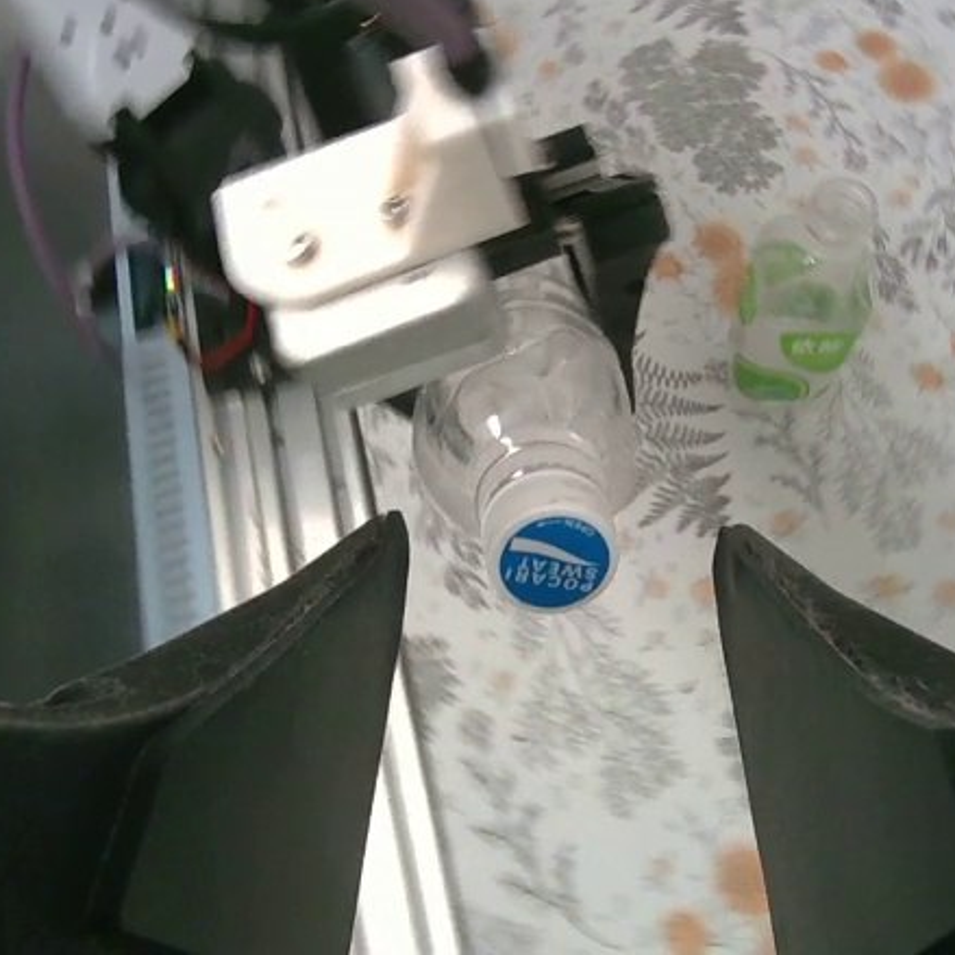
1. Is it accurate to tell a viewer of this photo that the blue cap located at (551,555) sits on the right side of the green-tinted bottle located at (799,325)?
No
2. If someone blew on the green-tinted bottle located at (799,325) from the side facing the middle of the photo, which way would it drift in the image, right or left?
Right
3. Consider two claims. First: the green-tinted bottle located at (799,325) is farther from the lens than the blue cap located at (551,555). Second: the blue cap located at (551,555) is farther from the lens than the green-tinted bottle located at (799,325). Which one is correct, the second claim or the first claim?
The first claim
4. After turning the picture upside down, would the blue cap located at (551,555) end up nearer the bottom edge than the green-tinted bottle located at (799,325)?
No
